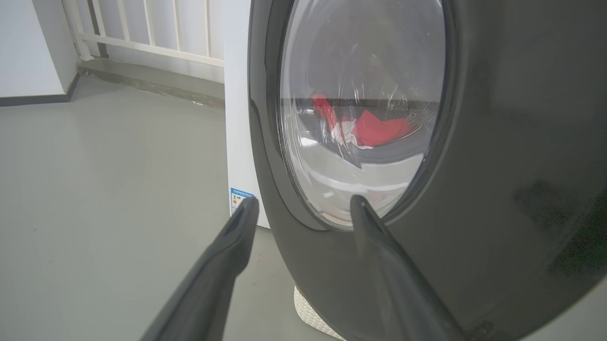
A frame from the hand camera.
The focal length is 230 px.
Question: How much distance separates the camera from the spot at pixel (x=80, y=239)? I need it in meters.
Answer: 0.573 meters.

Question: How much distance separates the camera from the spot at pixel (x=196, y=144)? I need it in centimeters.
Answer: 102.3 centimeters.

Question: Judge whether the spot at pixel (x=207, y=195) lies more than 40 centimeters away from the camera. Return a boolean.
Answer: True

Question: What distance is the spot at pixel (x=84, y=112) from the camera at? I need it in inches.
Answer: 43.3 inches.

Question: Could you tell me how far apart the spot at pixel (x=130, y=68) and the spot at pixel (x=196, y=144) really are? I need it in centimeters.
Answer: 89.3 centimeters.

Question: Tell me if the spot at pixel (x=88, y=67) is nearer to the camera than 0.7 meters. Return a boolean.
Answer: False

